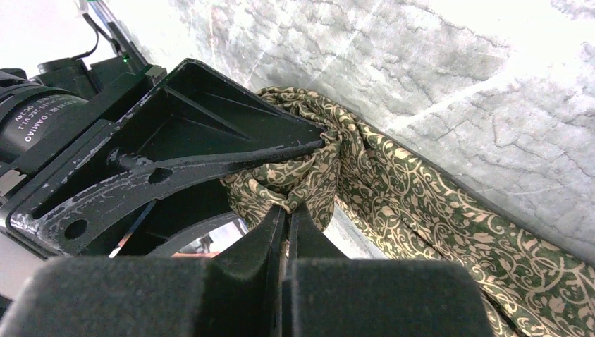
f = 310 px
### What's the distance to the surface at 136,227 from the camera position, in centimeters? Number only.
16.3

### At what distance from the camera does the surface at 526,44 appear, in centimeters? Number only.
7.8

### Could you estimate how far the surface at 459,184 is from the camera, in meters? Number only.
0.116

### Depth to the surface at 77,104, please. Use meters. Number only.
0.149

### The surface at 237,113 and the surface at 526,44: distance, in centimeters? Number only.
11.9

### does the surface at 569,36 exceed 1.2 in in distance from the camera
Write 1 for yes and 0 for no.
1

